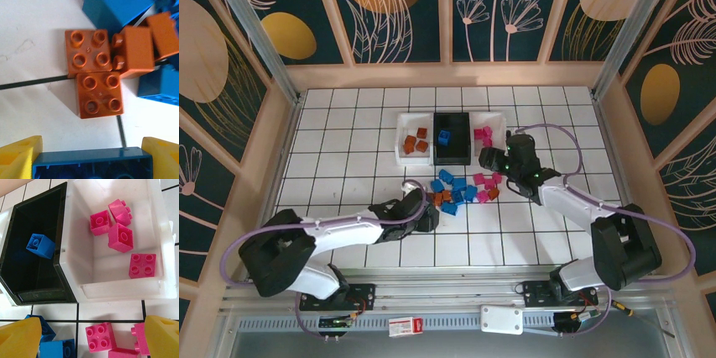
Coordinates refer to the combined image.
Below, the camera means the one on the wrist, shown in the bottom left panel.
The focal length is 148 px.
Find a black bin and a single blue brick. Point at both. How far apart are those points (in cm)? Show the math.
Black bin: pixel (25, 291), depth ≈ 23.7 cm
Single blue brick: pixel (40, 246), depth ≈ 25.8 cm
Difference in the image plane ≈ 7.8 cm
Depth difference = 25.8 - 23.7 = 2.1 cm
Straight-line distance = √(difference in the image plane² + depth difference²) = √(7.8² + 2.1²) = 8.1 cm
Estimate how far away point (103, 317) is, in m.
0.21
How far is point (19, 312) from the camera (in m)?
0.29
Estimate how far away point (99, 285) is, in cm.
18.1
